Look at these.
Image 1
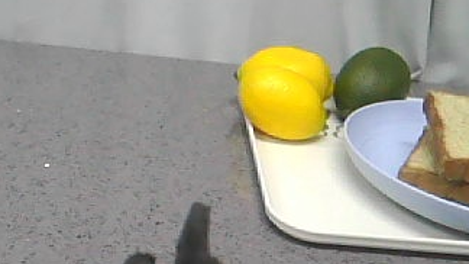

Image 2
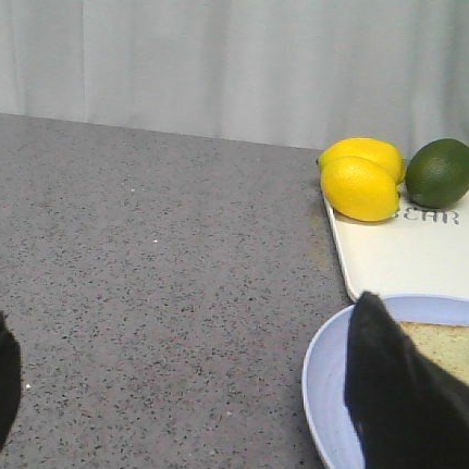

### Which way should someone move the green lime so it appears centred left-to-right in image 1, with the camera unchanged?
left

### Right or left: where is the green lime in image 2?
right

